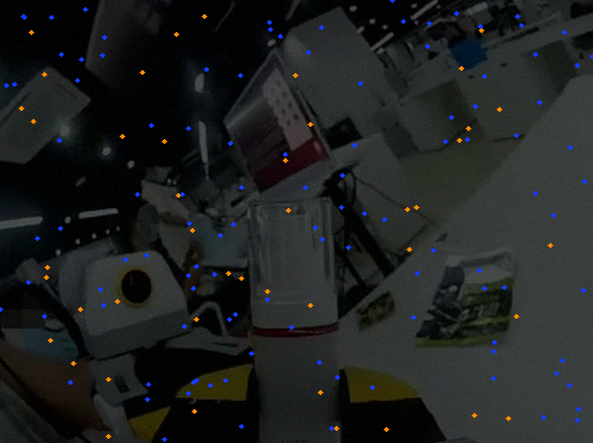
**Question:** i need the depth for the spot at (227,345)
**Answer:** Roughly 19.0 cm from the viewpoint.

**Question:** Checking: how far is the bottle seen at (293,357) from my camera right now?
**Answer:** Close to 9.3 cm.

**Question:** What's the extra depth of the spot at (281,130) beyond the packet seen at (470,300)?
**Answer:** Depth difference is 28.7 cm.

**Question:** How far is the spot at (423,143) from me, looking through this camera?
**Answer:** Close to 357.9 cm.

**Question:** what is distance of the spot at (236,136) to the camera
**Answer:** It's about 79.4 cm away.

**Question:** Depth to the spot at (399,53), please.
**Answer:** 473.4 cm, roughly.

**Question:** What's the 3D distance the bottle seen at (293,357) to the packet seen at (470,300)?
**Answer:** About 31.7 cm apart.

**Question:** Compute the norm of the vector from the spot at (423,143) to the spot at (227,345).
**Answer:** Straight line: 387.5 cm.

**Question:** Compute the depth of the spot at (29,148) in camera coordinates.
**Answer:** Estimated at 206.5 cm.

